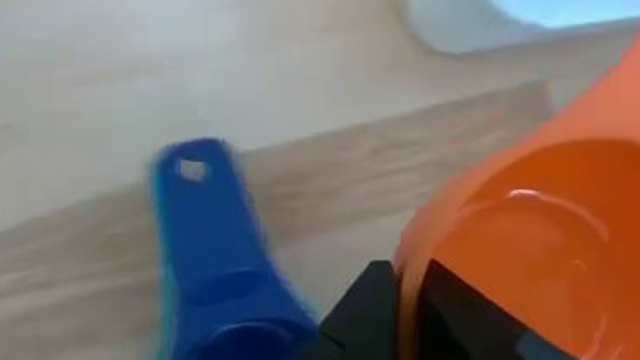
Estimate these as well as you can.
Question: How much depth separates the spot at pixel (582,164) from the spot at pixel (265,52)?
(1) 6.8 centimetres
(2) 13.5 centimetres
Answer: (2)

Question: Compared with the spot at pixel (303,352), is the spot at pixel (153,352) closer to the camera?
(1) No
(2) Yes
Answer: (1)

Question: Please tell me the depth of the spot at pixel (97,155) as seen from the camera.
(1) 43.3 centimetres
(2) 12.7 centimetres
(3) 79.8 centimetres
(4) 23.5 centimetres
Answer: (4)

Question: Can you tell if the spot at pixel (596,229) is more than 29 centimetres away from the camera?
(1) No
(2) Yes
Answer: (1)

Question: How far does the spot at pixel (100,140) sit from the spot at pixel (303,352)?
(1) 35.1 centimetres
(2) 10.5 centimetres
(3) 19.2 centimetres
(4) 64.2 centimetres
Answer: (3)

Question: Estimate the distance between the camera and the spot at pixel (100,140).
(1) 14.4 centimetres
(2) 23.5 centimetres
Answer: (2)

